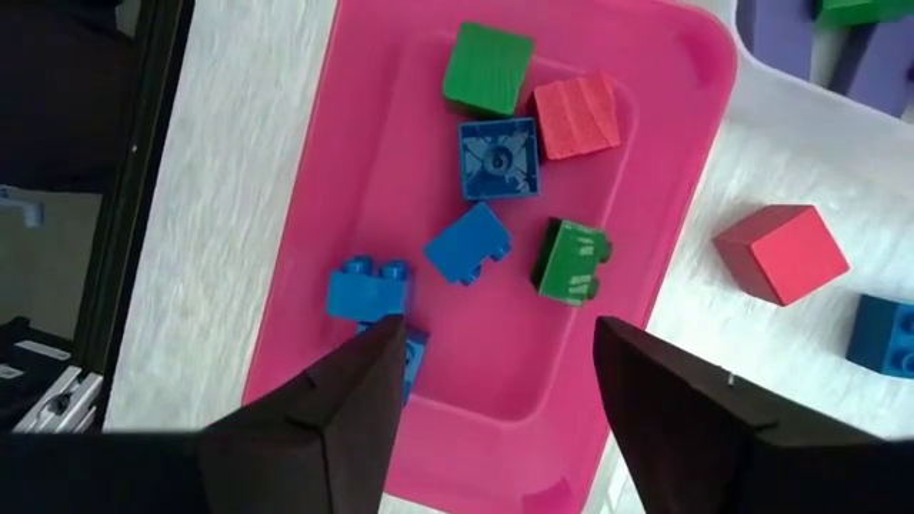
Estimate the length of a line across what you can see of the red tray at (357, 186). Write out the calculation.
Actual size ≈ 13.0 cm
Opposite edges: (293, 192), (661, 280)
Apparent size = sqrt((661 - 293)^2 + (280 - 192)^2) = 378 px
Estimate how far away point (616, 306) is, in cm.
18.6
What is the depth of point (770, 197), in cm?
21.1
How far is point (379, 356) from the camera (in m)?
0.08
